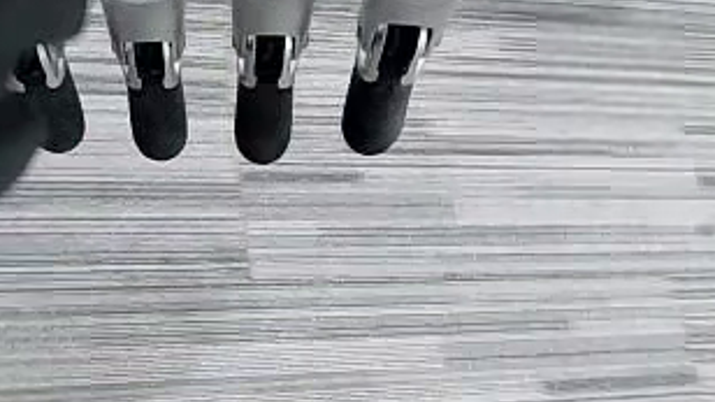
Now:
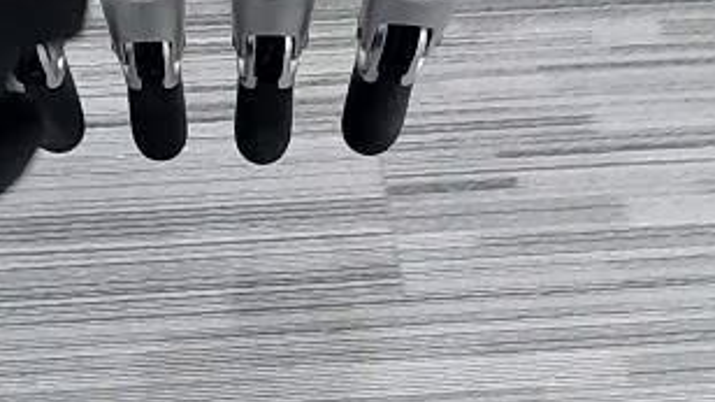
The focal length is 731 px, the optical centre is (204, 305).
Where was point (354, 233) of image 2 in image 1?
[206, 217]
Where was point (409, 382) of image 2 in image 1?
[249, 363]
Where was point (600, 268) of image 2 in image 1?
[427, 262]
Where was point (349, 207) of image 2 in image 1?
[203, 191]
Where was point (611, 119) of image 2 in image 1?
[448, 124]
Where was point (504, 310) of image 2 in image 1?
[341, 297]
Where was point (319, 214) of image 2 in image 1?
[170, 195]
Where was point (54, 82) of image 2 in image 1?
on the gripper
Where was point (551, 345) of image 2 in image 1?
[380, 331]
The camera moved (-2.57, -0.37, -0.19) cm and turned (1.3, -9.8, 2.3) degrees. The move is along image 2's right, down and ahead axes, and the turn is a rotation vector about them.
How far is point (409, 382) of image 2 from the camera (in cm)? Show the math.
Match in image 1: (249, 363)
Lens distortion: small
With the camera's turn undone = (249, 363) rotated by (-1.3, 9.8, -2.3) degrees = (380, 377)
Shift in x = 380 - 409 = -29 px
Pixels from centre = 380 - 204 = 176 px
Depth = (focal length * move right - pixels from centre * move ahead) / shift = (731 * (-2.57) - 176 * (-0.19)) / (-29) = (-1878.67 - (-33.44)) / (-29) = -1845.23 / (-29) = 63.6 cm
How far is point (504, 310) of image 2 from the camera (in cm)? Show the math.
Match in image 1: (341, 297)
Lens distortion: small
With the camera's turn undone = (341, 297) rotated by (-1.3, 9.8, -2.3) degrees = (476, 305)
Shift in x = 476 - 504 = -28 px
Pixels from centre = 476 - 204 = 272 px
Depth = (focal length * move right - pixels from centre * move ahead) / shift = (731 * (-2.57) - 272 * (-0.19)) / (-28) = (-1878.67 - (-51.68)) / (-28) = -1826.99 / (-28) = 65.2 cm
